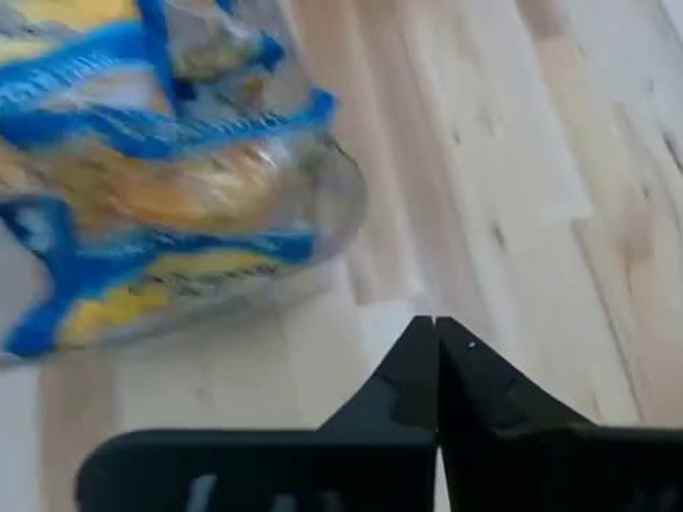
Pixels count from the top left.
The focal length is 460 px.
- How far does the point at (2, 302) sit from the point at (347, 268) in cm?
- 18.1 centimeters
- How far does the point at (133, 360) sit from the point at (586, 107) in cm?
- 34.5 centimeters
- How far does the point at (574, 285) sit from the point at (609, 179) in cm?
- 8.6 centimeters
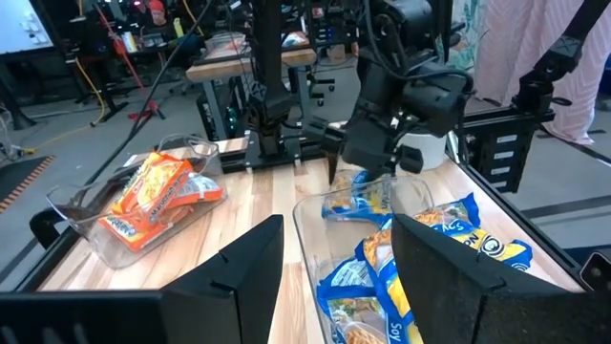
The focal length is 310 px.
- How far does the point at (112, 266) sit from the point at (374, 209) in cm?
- 42.8 centimeters
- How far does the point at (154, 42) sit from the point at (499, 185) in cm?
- 398.2 centimeters
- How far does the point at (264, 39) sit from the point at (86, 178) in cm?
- 282.4 centimeters
